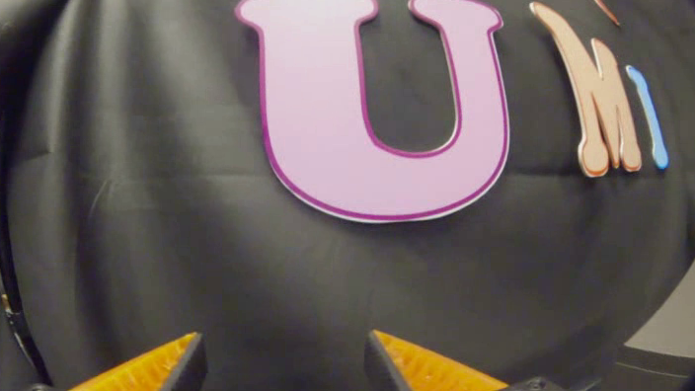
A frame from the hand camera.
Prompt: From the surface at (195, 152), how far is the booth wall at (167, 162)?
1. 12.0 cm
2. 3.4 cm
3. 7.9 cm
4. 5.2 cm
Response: 2

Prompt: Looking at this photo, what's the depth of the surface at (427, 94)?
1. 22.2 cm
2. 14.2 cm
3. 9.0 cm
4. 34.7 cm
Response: 4

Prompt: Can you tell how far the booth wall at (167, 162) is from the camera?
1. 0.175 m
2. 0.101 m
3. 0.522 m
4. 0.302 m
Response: 4

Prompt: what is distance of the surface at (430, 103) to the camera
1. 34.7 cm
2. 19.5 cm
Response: 1

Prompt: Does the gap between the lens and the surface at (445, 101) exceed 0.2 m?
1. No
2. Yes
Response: 2

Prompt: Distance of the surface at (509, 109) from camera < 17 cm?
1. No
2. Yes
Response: 1

